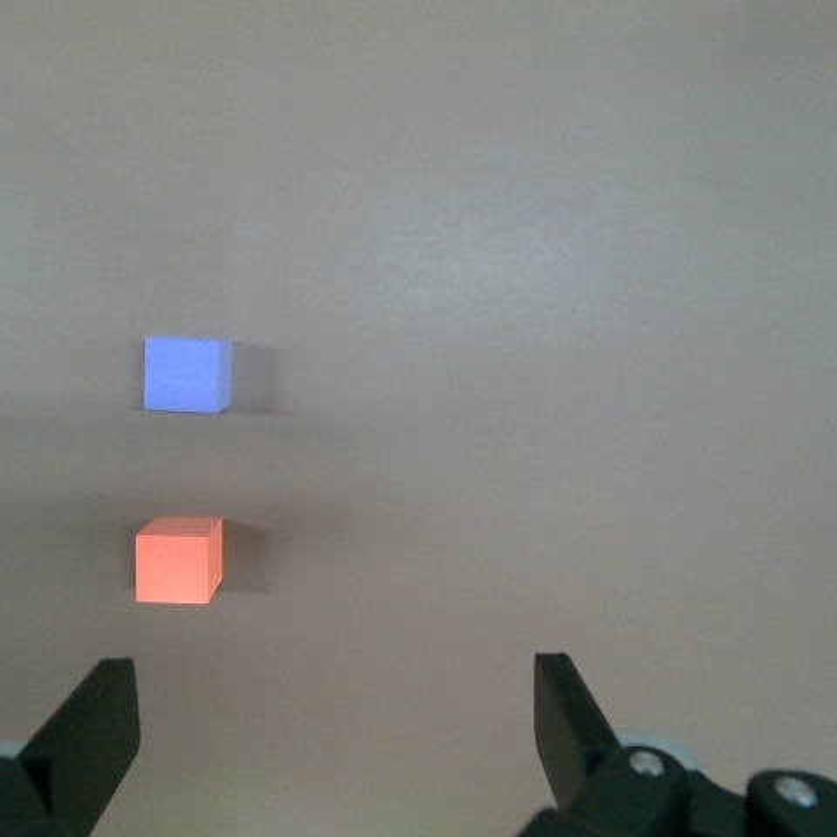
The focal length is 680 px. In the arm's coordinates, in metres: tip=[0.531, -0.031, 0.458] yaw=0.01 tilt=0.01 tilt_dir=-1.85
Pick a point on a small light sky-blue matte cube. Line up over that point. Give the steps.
Small light sky-blue matte cube: at (189, 370)
Where the gripper would land: (366, 422)
Gap right in the image ≈ -0.142 m
Gap up in the image ≈ 0.053 m
Image right, in the arm's axes = (cos(yaw), sin(yaw)) = (cos(0.01), sin(0.01)) = (1.000, 0.010)
Image up, in the arm's axes = (-sin(yaw), cos(yaw)) = (-0.010, 1.000)
Move = gap right × image right + gap up × image up = -0.142 × (1.000, 0.010) + 0.053 × (-0.010, 1.000) = (-0.143, 0.052) m
Goal = tip + move = (0.531, -0.031) + (-0.143, 0.052) = (0.388, 0.021) m
Distance to move = √((-0.143)² + 0.052²) = 0.152 m
Already lined up (within 0.02 m)? 0.152 ≥ 0.02, so no
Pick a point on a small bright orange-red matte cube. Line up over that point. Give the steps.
Small bright orange-red matte cube: at (176, 548)
Where the gripper would land: (366, 422)
Gap right in the image ≈ -0.162 m
Gap up in the image ≈ -0.098 m
Image right, in the arm's axes = (cos(yaw), sin(yaw)) = (cos(0.01), sin(0.01)) = (1.000, 0.010)
Image up, in the arm's axes = (-sin(yaw), cos(yaw)) = (-0.010, 1.000)
Move = gap right × image right + gap up × image up = -0.162 × (1.000, 0.010) + (-0.098) × (-0.010, 1.000) = (-0.161, -0.100) m
Goal = tip + move = (0.531, -0.031) + (-0.161, -0.100) = (0.370, -0.131) m
Distance to move = √((-0.161)² + (-0.100)²) = 0.190 m
Already lined up (within 0.02 m)? 0.190 ≥ 0.02, so no
